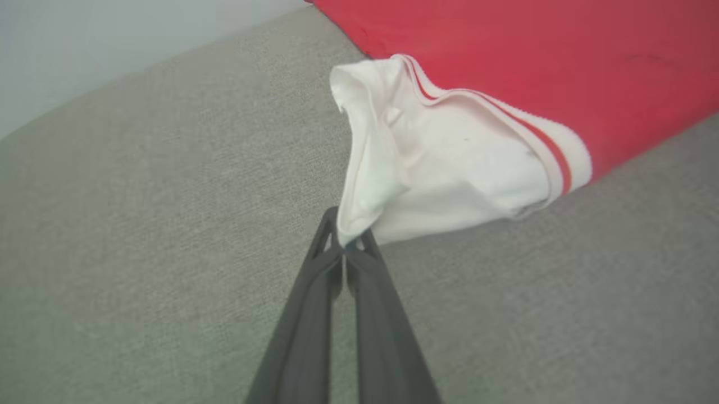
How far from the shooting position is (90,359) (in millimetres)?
155

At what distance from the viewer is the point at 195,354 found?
14.8cm

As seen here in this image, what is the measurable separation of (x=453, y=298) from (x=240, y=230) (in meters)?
0.134

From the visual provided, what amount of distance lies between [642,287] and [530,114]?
11.3 centimetres

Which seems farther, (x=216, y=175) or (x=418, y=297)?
(x=216, y=175)

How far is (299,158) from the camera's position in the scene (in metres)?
0.196

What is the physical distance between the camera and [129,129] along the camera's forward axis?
0.250 metres

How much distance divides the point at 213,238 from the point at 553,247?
0.201 metres

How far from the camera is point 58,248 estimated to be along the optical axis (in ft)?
0.645

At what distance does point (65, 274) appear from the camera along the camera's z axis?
18.4 centimetres

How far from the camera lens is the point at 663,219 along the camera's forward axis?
146 mm

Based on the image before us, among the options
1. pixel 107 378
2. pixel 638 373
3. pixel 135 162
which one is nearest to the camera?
pixel 638 373

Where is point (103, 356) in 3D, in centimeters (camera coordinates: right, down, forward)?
(-15.0, 9.6, 15.4)

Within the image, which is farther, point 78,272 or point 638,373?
point 78,272

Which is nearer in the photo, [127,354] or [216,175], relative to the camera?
[127,354]

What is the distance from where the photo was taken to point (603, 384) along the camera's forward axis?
12.1cm

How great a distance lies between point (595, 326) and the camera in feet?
0.427

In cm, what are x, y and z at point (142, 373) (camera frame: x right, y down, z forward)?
(-12.0, 10.0, 14.8)

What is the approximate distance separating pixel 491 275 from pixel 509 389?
52 millimetres

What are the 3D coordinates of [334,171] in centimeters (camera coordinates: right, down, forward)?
(-1.6, -1.6, 18.6)

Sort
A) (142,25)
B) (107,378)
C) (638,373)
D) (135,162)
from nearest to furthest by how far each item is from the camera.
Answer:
(638,373) < (107,378) < (135,162) < (142,25)

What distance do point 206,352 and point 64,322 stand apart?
0.111m

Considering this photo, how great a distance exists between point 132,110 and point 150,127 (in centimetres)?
4.7
